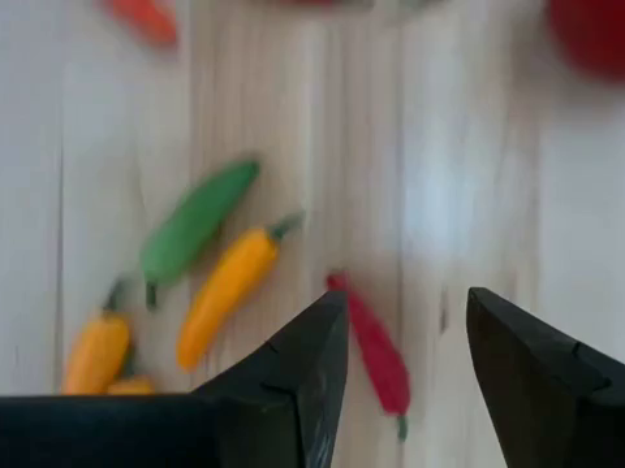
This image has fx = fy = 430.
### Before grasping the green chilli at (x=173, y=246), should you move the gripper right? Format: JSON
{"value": false}

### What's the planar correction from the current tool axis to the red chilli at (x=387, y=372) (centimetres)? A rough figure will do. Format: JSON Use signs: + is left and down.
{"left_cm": 0, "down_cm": 5}

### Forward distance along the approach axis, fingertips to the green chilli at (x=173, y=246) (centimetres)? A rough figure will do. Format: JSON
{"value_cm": 4}

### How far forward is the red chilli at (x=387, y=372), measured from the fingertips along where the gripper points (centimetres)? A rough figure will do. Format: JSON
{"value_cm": 3}

